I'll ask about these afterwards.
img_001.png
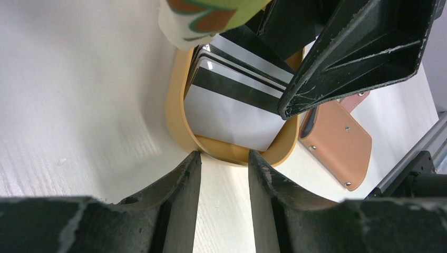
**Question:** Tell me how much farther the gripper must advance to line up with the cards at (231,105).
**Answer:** 3.6 cm

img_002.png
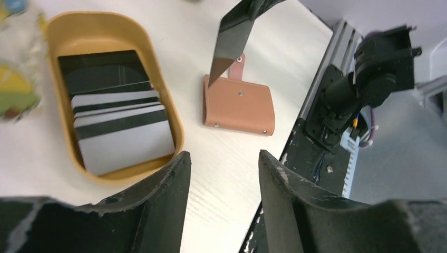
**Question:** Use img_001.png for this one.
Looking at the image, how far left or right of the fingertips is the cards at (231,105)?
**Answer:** 0.6 cm right

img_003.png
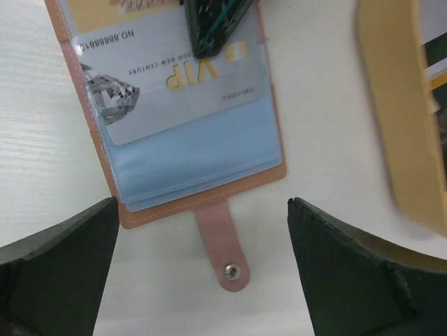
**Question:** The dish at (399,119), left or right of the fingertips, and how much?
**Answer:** 11.5 cm right

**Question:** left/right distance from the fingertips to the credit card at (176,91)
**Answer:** 1.3 cm left

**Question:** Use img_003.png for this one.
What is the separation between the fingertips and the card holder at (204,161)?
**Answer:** 2.7 cm

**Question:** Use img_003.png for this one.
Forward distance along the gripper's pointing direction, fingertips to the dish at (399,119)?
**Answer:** 5.2 cm

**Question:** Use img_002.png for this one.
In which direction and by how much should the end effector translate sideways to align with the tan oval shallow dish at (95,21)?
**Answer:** 14.6 cm left

